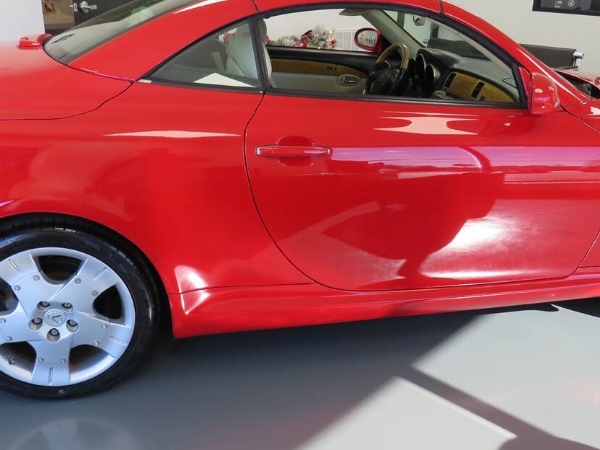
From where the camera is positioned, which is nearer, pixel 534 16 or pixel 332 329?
pixel 332 329

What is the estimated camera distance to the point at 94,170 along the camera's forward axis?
1.84 metres

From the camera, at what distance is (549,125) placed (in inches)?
87.0

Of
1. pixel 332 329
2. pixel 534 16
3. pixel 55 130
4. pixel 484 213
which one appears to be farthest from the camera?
pixel 534 16

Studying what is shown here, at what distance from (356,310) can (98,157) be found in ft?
3.24

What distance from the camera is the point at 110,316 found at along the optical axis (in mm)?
2197

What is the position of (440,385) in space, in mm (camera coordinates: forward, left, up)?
(2252, -492, -563)

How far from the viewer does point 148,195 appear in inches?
74.5

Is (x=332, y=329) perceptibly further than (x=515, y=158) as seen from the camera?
Yes

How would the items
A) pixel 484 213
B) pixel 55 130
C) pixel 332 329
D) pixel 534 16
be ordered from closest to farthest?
pixel 55 130
pixel 484 213
pixel 332 329
pixel 534 16

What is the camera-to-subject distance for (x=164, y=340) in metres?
2.46

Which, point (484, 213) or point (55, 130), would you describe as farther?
point (484, 213)

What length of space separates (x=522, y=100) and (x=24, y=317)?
1.76 meters

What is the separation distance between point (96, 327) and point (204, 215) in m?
0.49

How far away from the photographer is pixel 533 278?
2.37 meters

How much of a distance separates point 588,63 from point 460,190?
703 centimetres

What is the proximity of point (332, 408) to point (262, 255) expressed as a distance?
1.83 ft

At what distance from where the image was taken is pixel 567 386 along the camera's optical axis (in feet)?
7.47

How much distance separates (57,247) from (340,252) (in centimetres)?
87

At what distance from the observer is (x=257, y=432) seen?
6.57 feet

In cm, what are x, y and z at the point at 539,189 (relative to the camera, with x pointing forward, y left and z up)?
(219, -81, 12)

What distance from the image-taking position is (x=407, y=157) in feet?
6.75

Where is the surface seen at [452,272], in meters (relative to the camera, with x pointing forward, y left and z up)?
(2.28, -0.54, -0.17)
